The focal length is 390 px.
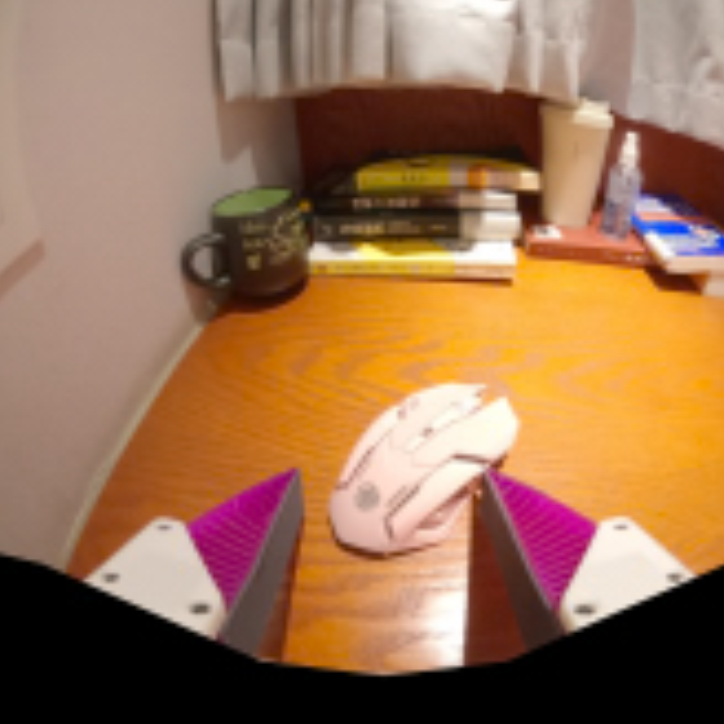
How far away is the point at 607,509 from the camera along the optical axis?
7.06 inches

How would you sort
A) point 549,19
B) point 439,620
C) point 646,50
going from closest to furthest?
point 439,620 → point 549,19 → point 646,50

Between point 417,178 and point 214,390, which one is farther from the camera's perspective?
point 417,178

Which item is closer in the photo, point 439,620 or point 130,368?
point 439,620

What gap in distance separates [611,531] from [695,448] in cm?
18.9

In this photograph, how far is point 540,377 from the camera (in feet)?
0.87

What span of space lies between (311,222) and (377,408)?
0.801ft

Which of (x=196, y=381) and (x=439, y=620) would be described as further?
(x=196, y=381)

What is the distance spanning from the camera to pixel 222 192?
0.35 m

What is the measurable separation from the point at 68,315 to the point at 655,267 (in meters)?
0.59

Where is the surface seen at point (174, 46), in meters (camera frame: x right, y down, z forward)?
(-0.170, -0.263, 0.214)

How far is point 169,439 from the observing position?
0.830ft

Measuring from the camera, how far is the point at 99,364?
22.8 centimetres

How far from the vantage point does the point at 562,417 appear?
0.23 m

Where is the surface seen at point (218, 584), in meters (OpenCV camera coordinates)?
(-0.037, 0.057, 0.080)

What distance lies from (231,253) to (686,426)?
399 mm

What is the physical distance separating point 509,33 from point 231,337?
360 mm

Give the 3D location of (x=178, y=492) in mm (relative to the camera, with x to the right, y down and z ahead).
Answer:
(-119, 86, 220)

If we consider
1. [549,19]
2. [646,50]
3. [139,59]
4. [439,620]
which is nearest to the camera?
[439,620]

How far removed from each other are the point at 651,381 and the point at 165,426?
37.8cm

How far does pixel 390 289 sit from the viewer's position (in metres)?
0.37

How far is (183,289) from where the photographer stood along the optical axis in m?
0.32

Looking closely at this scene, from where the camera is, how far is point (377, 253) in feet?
1.25
